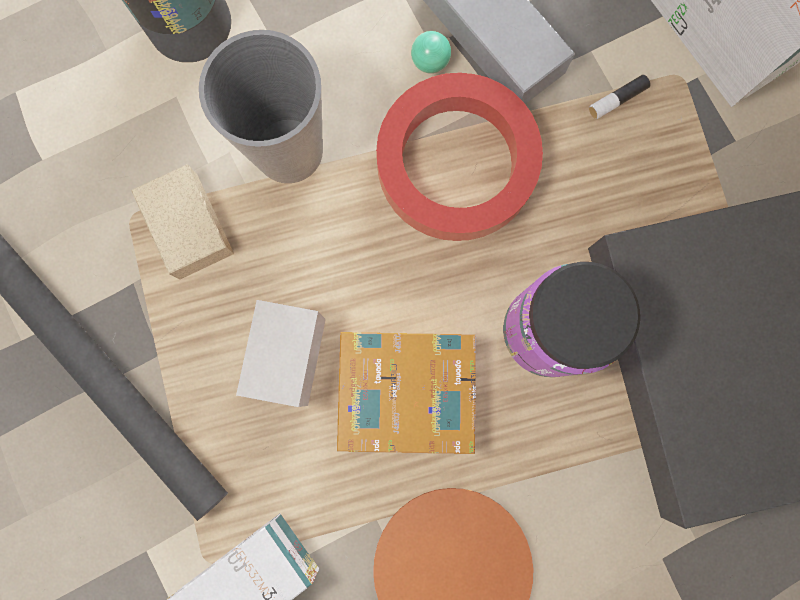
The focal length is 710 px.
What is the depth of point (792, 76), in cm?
49.8
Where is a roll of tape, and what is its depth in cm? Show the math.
Pixel: (472, 101)
Edge pixels: (459, 73), (459, 240)
Apparent size = 240 - 73 = 167 px
Physical size ≈ 11.2 cm
Depth = focal length · physical size / apparent size = 710 · 11.2 / 167 = 47.6 cm
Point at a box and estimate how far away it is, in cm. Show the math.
Pixel: (406, 393)
Edge pixels: (339, 391), (474, 394)
Apparent size = √((474 - 339)² + (394 - 391)²) = 135 px
Physical size ≈ 8.4 cm
Depth = focal length · physical size / apparent size = 710 · 8.4 / 135 = 44.2 cm
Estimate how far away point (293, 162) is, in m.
0.435
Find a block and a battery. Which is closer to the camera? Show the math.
Block: at (281, 354), depth ≈ 42.7 cm
Battery: at (619, 96), depth ≈ 48.5 cm
Compare the depths: 42.7 < 48.5
Answer: block
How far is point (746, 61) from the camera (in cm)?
45.5
